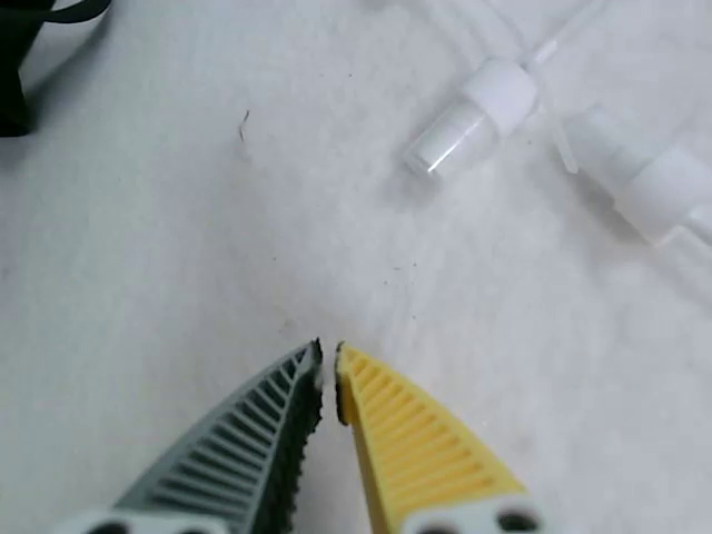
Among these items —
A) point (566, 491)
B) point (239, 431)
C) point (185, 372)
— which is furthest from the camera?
point (185, 372)

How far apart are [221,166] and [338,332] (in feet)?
0.276

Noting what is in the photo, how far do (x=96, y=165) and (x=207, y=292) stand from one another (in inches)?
3.28

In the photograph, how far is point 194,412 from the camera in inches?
6.81

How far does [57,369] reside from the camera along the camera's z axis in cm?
19.1

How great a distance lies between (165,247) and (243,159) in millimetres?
46

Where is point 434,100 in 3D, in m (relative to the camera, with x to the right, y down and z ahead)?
(0.029, -0.062, 0.186)

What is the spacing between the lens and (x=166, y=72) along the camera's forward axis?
0.221 metres

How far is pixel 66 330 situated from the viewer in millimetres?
195

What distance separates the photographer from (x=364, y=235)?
0.177 meters

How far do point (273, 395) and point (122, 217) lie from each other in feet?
0.425

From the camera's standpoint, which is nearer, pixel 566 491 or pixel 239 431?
pixel 239 431

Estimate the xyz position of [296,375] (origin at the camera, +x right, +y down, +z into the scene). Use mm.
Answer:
(-14, 25, 117)

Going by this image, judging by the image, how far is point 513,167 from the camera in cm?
17.1

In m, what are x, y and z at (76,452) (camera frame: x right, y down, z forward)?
(-0.099, 0.065, 0.179)

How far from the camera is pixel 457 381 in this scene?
155mm

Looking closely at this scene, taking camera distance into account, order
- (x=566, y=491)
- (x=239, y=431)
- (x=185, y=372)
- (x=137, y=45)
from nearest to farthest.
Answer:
(x=239, y=431) → (x=566, y=491) → (x=185, y=372) → (x=137, y=45)

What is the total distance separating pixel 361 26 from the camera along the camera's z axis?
20.3cm

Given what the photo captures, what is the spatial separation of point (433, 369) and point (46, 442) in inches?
5.64

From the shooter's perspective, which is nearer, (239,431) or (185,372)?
(239,431)

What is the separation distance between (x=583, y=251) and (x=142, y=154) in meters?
0.174

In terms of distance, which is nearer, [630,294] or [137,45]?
[630,294]

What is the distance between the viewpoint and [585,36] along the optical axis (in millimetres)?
179
